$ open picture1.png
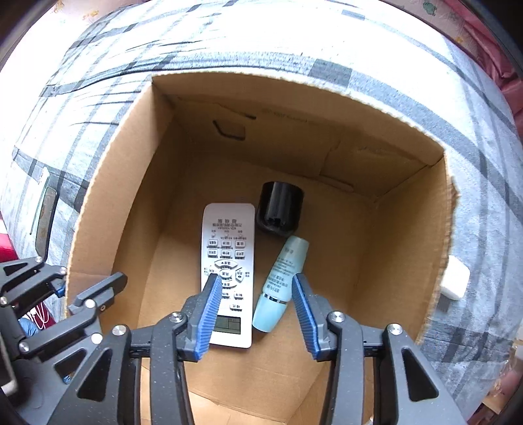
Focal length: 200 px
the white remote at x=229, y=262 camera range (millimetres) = 168
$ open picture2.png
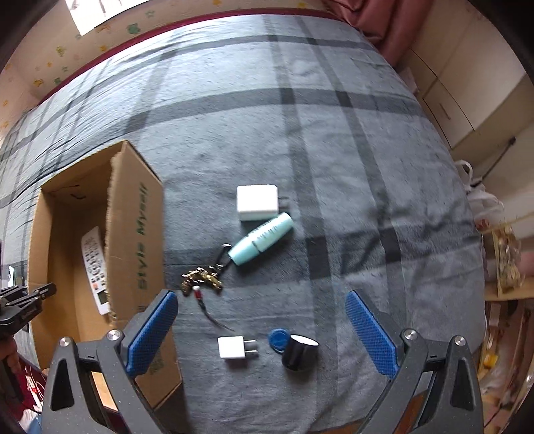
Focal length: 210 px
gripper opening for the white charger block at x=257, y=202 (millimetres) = 53
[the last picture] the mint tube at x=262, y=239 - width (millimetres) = 29
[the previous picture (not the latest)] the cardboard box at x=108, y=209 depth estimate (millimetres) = 115
